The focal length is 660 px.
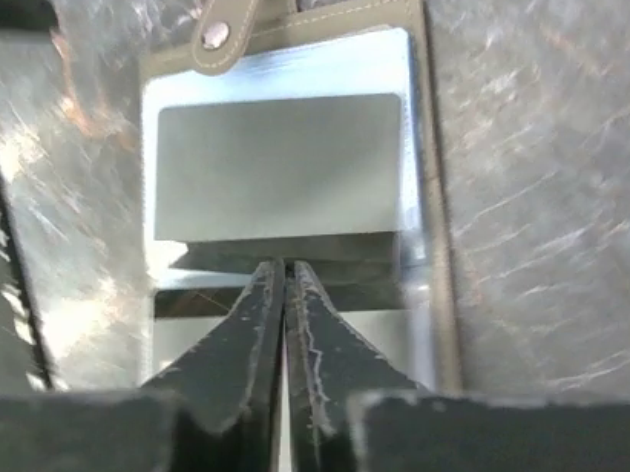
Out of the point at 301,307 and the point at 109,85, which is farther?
the point at 109,85

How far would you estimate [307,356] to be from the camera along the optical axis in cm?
9.1

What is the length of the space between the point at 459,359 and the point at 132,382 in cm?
11.5

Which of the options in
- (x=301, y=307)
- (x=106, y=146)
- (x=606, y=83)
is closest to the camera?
(x=301, y=307)

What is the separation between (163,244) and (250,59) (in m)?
0.069

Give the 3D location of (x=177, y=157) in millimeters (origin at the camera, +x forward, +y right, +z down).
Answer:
(217, -46, -26)

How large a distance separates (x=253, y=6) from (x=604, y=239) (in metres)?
0.119

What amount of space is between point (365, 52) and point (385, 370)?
0.126 metres

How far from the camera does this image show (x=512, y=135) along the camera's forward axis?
0.608 feet

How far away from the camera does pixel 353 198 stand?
190 mm

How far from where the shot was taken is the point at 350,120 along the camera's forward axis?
19.0 cm

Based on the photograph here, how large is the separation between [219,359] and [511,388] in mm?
116

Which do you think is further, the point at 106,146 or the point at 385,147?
the point at 106,146

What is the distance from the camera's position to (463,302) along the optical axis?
0.188 metres

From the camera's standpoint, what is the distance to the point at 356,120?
19.0cm

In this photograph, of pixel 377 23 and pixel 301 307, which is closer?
pixel 301 307

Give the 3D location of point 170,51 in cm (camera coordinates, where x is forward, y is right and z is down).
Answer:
(22.7, -5.0, -6.5)

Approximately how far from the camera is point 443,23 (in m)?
0.195

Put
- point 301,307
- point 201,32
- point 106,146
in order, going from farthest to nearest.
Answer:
point 106,146
point 201,32
point 301,307

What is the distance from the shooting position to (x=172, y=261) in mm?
216

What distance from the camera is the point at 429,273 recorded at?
0.180 m

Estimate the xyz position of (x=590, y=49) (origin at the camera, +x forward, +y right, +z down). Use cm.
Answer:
(17.8, 7.4, -5.0)

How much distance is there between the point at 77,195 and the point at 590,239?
17.9 centimetres
